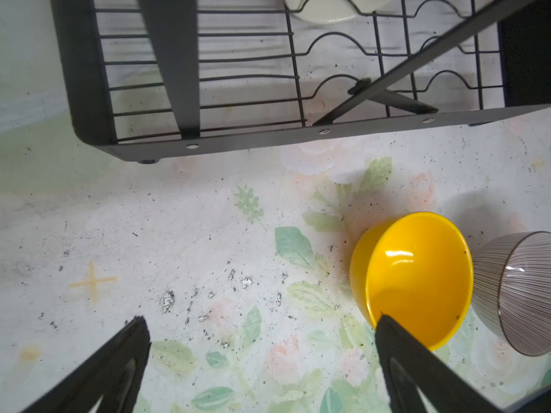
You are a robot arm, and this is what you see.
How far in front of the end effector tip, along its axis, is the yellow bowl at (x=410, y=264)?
The fingertips would draw level with the yellow bowl at (x=410, y=264) after a forward move of 4.7 inches.
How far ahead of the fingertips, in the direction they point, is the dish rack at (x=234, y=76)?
Measured along the approach axis, the fingertips are short of the dish rack at (x=234, y=76) by 6.8 inches.
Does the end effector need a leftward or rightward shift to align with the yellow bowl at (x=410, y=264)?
To line up with the yellow bowl at (x=410, y=264), the gripper must shift right.
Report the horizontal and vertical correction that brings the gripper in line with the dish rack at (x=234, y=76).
Getting the TCP in line with the dish rack at (x=234, y=76) takes 0.9 inches to the left and 3.4 inches up.
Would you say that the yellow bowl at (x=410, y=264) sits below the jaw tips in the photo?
No.
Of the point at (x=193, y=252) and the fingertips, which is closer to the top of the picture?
The point at (x=193, y=252) is nearer the top of the picture than the fingertips.
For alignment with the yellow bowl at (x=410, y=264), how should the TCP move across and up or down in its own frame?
In gripper coordinates, pointing the fingers straight at the yellow bowl at (x=410, y=264) calls for a shift of 6.0 inches to the right and 2.9 inches down.
